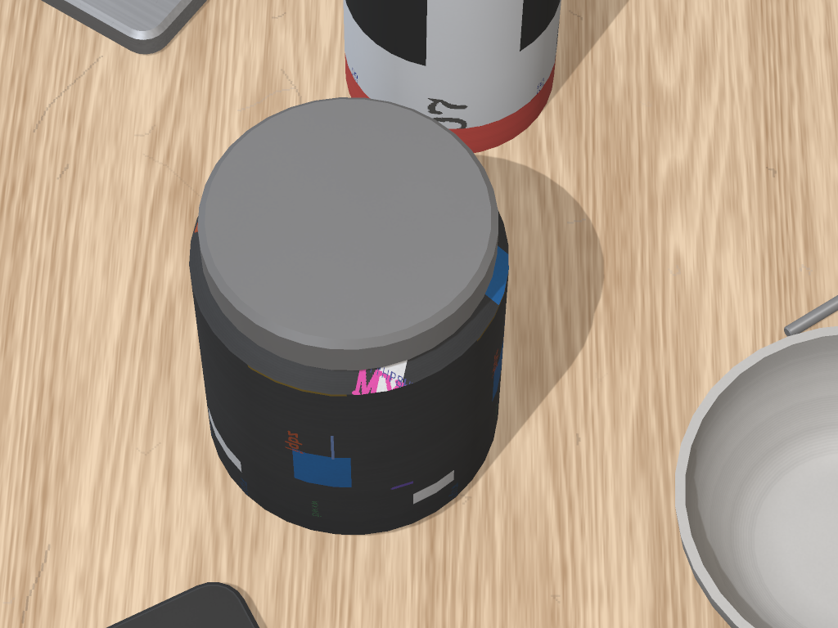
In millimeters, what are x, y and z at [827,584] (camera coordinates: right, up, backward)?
(120, -79, -753)

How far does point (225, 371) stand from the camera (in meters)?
0.706

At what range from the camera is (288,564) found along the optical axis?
0.759 metres

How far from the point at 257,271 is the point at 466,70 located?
0.470 feet

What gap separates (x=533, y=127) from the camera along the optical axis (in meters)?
0.840

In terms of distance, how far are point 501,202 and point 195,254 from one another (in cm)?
15.1

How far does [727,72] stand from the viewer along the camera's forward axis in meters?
0.853

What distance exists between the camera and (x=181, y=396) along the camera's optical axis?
788 mm

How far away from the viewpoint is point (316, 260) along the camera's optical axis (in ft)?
2.239

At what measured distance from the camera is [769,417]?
0.769 m

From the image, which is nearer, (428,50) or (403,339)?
(403,339)

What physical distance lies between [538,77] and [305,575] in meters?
0.180

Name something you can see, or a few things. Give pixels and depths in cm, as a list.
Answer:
- jar (350, 313): 67.4 cm

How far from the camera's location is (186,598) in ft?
2.441

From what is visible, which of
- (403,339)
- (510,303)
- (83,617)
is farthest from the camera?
(510,303)

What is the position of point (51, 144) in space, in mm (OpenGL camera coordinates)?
(-120, 55, -835)

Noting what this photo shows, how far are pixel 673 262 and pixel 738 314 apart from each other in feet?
0.090

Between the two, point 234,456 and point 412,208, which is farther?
point 234,456
